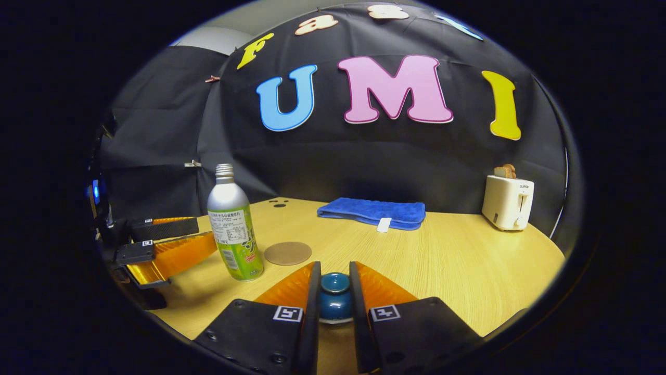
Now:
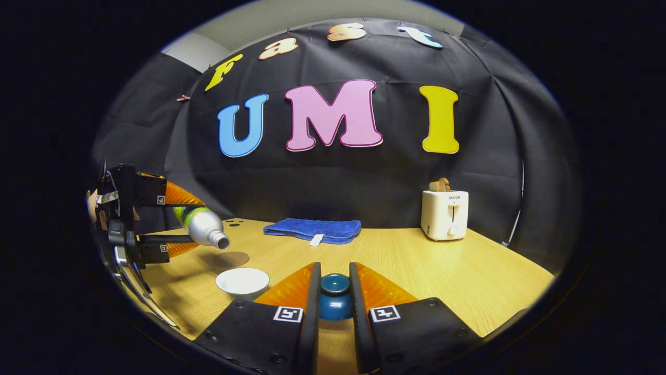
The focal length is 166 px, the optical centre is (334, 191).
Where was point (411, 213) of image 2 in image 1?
[474, 198]
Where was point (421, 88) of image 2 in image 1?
[483, 72]
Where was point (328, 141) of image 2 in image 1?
[393, 114]
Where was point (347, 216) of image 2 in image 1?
[409, 197]
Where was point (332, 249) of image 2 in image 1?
[403, 236]
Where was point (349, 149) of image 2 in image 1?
[417, 125]
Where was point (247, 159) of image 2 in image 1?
[295, 132]
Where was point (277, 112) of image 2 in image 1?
[330, 82]
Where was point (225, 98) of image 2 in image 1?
[263, 73]
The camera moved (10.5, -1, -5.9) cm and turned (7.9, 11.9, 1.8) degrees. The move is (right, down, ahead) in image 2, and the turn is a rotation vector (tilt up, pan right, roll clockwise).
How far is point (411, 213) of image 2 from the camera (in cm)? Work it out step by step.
Match in image 1: (474, 198)
Lens distortion: too large to triangulate
Depth by eye: about 58.4 cm
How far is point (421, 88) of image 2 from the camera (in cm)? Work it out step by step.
Match in image 1: (483, 72)
Lens distortion: too large to triangulate
Depth by eye: about 43.8 cm
